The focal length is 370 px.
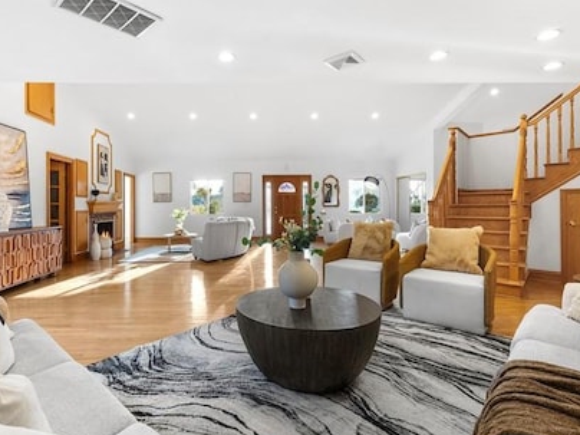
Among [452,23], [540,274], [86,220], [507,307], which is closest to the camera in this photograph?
[452,23]

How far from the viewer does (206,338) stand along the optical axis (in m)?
2.79

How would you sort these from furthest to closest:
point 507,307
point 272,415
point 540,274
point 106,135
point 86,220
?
point 106,135 → point 86,220 → point 540,274 → point 507,307 → point 272,415

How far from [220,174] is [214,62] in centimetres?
750

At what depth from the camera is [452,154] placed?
18.6ft

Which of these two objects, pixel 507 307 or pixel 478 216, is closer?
pixel 507 307

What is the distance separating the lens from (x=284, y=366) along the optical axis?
1.96 m

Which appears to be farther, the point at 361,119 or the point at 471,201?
the point at 361,119

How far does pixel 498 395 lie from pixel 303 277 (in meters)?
1.12

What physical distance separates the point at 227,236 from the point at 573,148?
5218 millimetres

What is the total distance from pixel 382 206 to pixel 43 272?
27.4ft

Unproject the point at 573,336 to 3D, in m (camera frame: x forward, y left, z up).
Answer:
(1.92, -1.35, -0.58)

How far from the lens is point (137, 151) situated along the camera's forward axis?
9.76m

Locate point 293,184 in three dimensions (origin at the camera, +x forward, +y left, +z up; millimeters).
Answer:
(10633, -29, 925)

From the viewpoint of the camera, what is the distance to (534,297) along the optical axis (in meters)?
4.28

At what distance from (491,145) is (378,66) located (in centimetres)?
404

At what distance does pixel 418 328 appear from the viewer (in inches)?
124

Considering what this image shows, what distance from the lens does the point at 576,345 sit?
1.84m

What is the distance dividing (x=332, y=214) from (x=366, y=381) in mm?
8573

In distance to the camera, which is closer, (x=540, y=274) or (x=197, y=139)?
(x=540, y=274)

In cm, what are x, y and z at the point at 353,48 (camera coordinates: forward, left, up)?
(294, -47, 129)

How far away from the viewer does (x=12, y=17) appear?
220cm

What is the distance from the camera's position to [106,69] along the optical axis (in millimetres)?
3095
